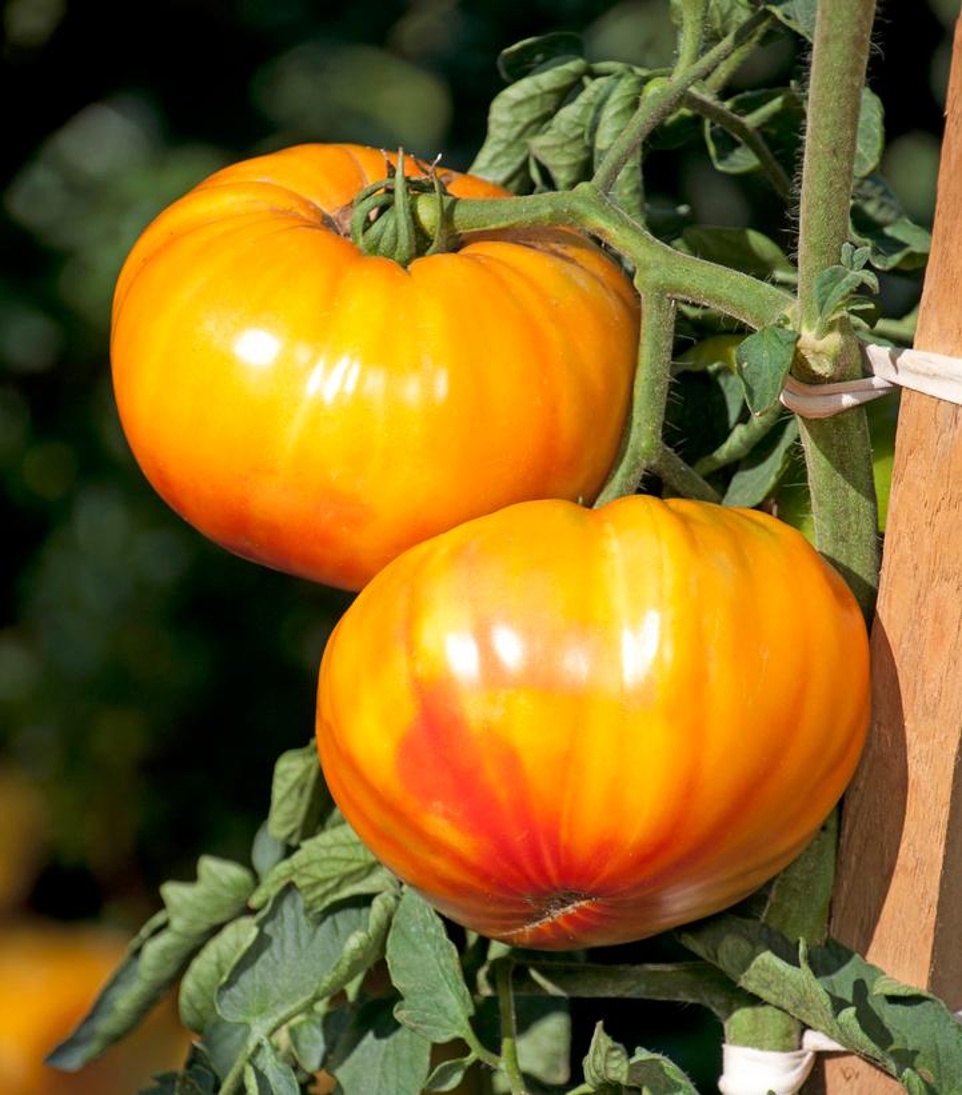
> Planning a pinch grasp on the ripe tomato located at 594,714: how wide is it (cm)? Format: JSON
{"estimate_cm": 9.7}
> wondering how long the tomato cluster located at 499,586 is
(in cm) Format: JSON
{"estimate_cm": 16.1}
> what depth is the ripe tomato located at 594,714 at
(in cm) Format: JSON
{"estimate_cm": 41.0}
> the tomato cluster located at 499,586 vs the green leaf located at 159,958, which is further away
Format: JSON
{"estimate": "green leaf"}
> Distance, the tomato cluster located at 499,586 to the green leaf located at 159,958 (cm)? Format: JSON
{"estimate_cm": 15.7}
